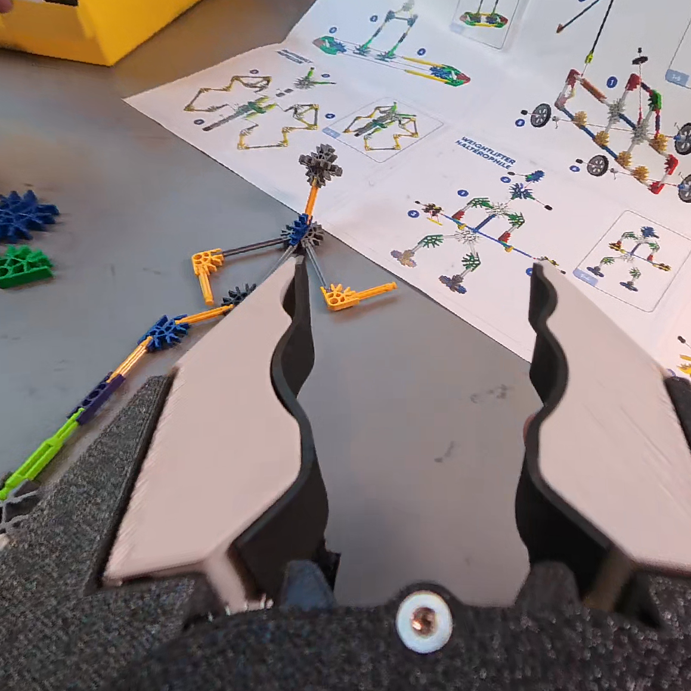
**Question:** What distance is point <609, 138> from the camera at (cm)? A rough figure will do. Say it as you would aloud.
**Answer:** twenty-nine centimetres

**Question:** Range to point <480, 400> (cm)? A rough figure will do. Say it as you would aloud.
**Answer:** twenty centimetres

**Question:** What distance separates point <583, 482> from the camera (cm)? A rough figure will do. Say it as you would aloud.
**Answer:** seven centimetres

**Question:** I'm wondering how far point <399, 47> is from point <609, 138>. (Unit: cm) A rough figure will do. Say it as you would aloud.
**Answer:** eighteen centimetres

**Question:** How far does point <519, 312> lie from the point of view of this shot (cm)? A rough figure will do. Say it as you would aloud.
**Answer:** twenty-three centimetres

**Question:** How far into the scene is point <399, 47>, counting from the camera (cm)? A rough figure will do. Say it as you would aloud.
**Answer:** thirty-seven centimetres

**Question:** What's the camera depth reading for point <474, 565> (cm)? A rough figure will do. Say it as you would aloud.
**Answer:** seventeen centimetres

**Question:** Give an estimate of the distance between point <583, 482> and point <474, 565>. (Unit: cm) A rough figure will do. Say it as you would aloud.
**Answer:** eleven centimetres

